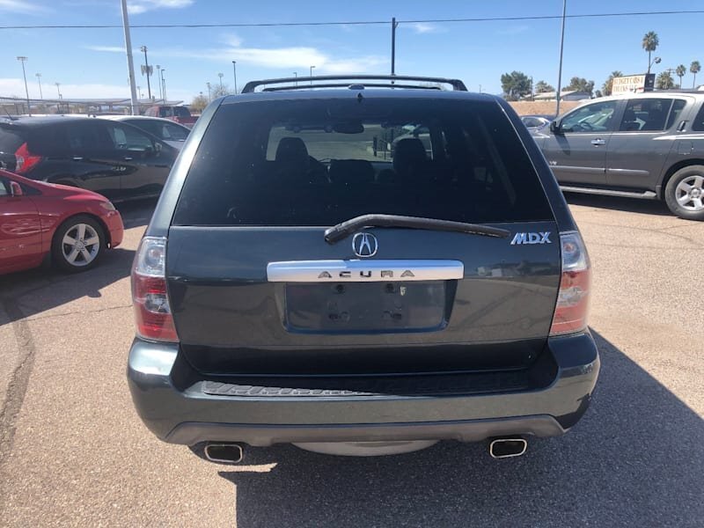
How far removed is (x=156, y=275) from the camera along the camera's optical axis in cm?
219

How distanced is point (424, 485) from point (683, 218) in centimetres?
786

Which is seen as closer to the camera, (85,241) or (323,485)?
(323,485)

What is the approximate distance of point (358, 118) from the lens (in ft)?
8.62

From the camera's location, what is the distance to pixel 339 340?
218cm

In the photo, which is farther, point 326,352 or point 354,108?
point 354,108

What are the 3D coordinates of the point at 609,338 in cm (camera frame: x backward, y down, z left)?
(-433, 57, -198)

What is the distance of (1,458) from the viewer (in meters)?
2.91

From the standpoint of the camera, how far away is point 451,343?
2.21 metres

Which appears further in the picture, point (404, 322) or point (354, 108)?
point (354, 108)

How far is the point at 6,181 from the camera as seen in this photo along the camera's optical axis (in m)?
5.70

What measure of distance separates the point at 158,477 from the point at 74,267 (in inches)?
171

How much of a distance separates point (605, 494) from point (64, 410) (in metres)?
2.98

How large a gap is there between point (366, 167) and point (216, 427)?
1.26 m

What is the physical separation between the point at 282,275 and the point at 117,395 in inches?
79.3

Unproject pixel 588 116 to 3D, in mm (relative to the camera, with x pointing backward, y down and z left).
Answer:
(-9828, -2571, -4121)

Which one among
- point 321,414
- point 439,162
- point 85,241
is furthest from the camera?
point 85,241

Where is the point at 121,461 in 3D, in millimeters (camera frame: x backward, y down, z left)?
(-2857, 1002, 1167)

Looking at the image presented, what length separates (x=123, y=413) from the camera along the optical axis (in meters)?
3.31

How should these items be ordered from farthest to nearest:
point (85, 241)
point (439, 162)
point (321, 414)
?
point (85, 241), point (439, 162), point (321, 414)

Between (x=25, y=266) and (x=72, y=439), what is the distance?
11.5 feet

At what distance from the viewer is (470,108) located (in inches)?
102

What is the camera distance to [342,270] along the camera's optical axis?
2.08 m
